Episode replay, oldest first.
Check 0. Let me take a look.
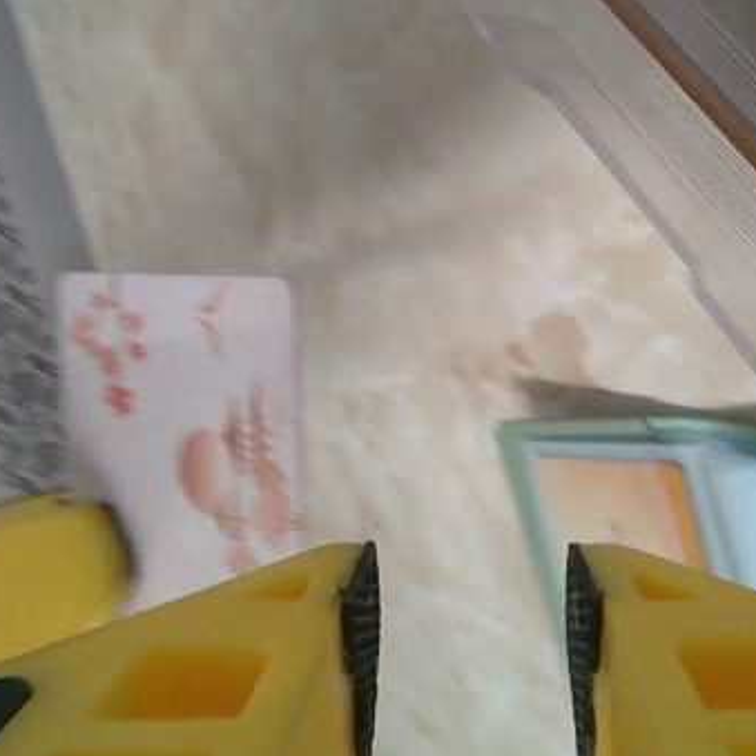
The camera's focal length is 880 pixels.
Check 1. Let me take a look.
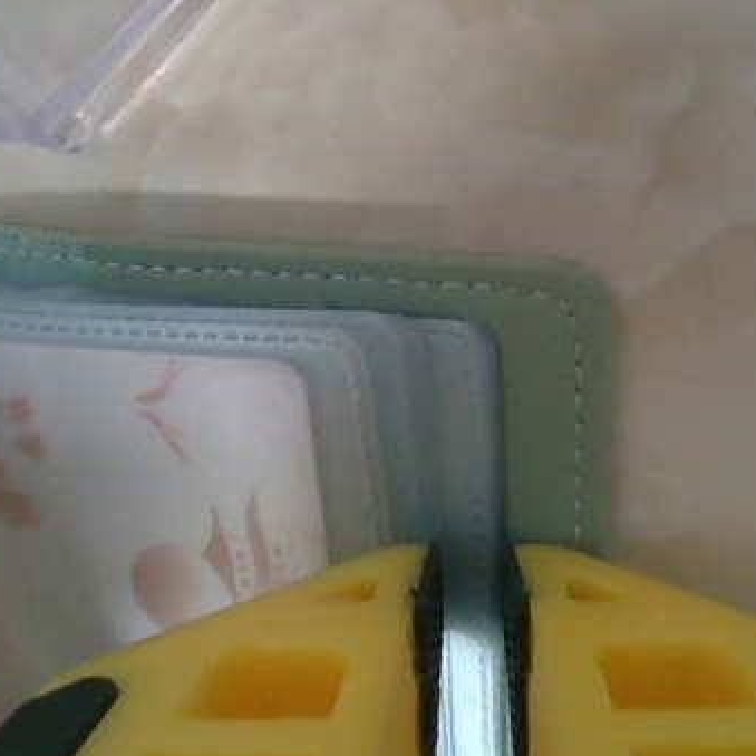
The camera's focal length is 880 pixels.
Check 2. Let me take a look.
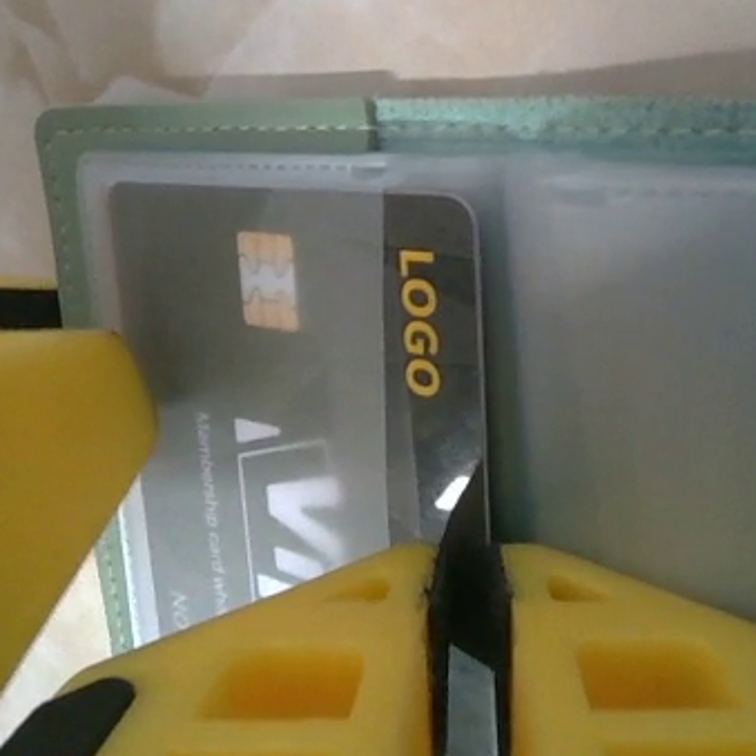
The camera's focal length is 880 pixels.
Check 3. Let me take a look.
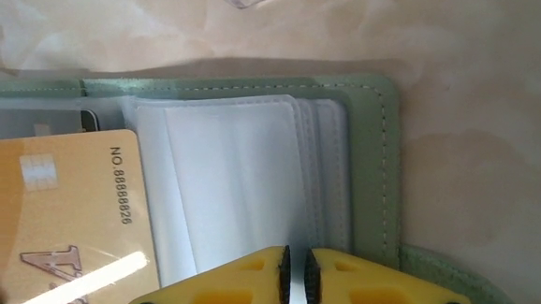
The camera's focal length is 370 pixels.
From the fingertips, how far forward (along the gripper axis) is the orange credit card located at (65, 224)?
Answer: Around 0.7 inches.
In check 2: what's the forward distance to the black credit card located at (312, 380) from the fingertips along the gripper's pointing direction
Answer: Around 0.5 inches.
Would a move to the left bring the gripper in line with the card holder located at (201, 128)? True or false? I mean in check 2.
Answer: True.
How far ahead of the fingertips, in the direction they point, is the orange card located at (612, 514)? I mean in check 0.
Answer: Around 5.4 inches.
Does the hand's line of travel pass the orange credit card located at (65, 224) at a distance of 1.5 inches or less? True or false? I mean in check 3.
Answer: False.
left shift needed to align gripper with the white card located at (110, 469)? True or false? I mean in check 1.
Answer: True.
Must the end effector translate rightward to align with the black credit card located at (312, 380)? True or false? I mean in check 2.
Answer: False.
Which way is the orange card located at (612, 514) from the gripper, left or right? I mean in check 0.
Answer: Right.
